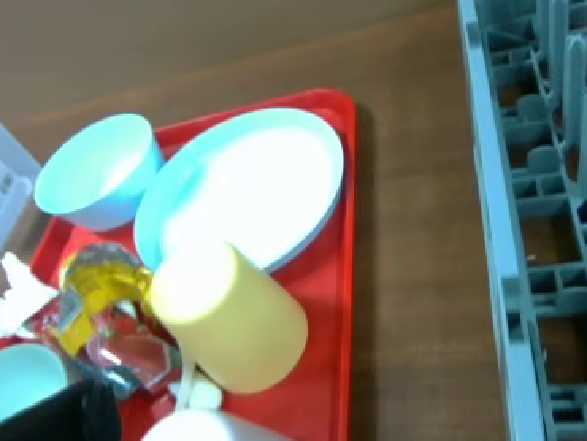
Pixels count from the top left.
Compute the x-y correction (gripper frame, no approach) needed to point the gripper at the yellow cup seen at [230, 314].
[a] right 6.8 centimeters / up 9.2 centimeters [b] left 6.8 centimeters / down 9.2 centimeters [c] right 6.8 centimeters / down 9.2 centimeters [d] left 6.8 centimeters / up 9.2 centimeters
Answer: b
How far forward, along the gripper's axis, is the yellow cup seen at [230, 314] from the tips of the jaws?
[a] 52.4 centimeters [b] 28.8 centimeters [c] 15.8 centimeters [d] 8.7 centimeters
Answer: c
